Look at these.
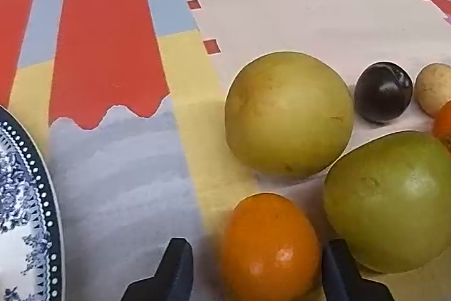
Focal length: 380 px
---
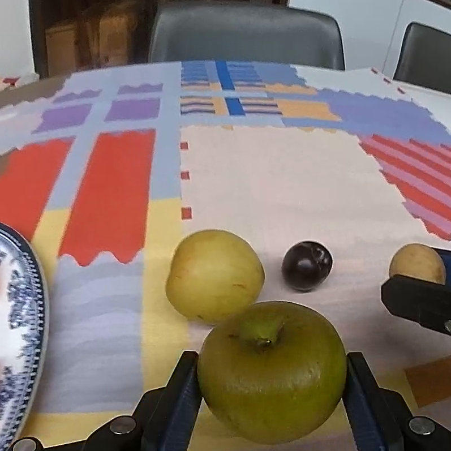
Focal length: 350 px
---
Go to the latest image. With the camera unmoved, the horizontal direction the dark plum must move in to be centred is left.
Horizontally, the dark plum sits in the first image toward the right.
